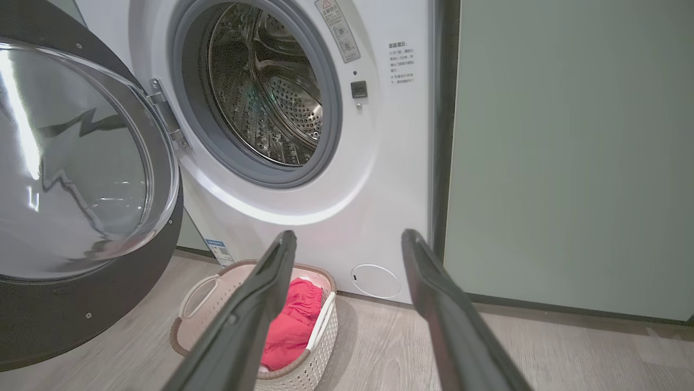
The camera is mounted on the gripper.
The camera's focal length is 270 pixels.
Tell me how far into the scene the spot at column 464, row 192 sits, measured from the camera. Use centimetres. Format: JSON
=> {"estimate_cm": 42.4}
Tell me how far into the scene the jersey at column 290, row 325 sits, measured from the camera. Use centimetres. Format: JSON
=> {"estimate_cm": 48.8}
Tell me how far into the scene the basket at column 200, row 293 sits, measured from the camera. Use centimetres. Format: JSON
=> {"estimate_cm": 57.4}
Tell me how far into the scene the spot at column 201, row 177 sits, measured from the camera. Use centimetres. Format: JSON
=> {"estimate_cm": 61.0}
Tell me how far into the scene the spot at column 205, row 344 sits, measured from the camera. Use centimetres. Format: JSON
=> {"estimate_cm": 6.2}
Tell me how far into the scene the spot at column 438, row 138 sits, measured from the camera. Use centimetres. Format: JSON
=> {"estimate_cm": 38.9}
